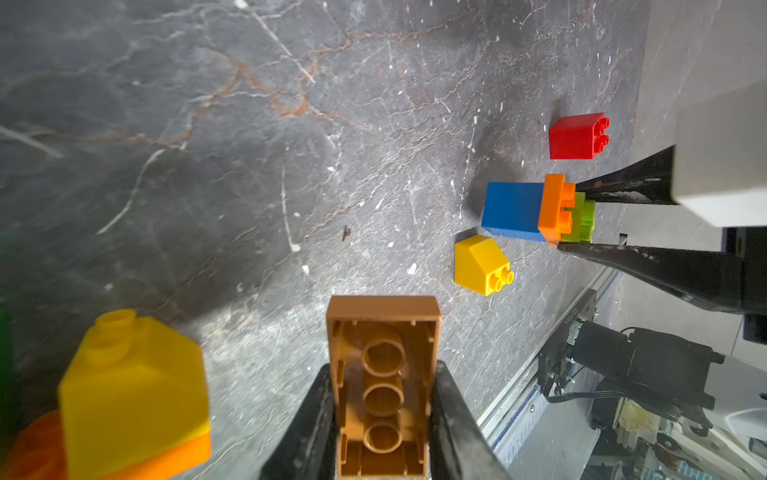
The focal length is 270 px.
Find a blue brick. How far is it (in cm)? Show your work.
Position in the image: (512, 201)
Opposite edges: (513, 237), (514, 183)
Size in pixels = sqrt((514 - 513)**2 + (237 - 183)**2) = 54 px
Real size ~ 3.7 cm
Depth = focal length * real size / size in pixels = 270 * 3.7 / 54 = 18.5 cm
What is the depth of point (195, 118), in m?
0.097
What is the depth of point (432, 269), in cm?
19.5
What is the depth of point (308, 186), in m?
0.127
